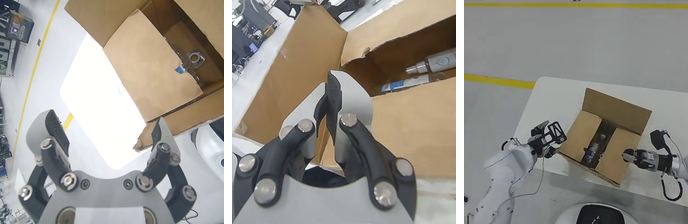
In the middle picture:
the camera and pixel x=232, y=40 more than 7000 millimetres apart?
No.
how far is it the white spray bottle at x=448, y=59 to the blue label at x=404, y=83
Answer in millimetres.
Straight line: 99 millimetres.
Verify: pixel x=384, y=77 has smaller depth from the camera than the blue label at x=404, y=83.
No.
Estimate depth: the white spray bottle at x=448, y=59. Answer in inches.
Its depth is about 12.1 inches.
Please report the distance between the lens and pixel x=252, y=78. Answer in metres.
About 3.301 metres from the camera.
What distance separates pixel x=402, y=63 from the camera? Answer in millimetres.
I'd say 373 millimetres.
